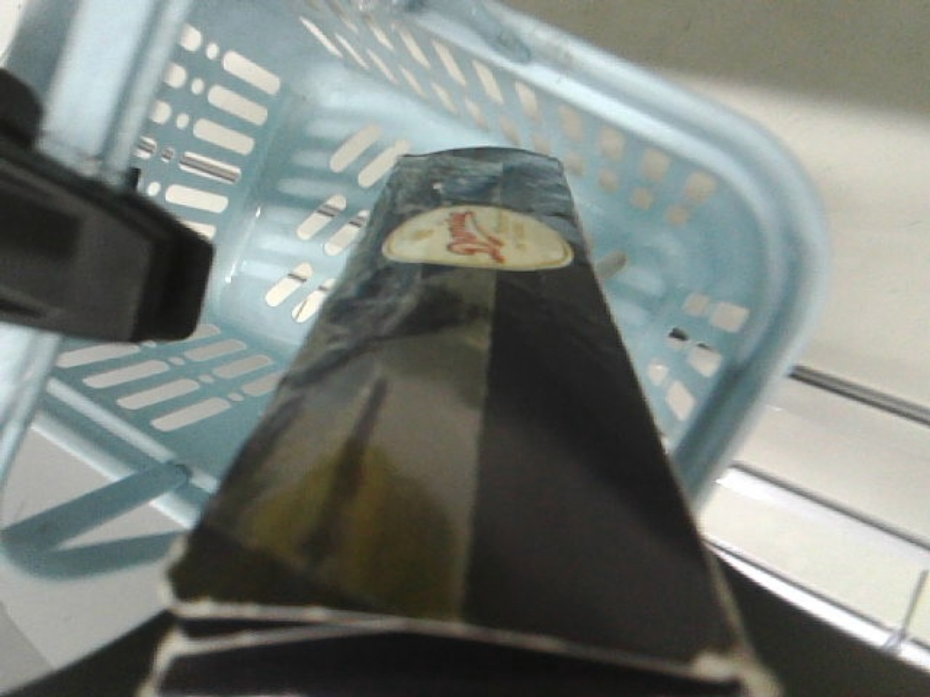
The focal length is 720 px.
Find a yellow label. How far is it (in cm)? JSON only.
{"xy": [457, 235], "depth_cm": 12.6}
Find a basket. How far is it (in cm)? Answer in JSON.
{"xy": [263, 116], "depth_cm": 35.5}
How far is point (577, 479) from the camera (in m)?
0.072
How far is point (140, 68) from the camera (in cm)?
12.1
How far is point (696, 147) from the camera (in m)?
0.186
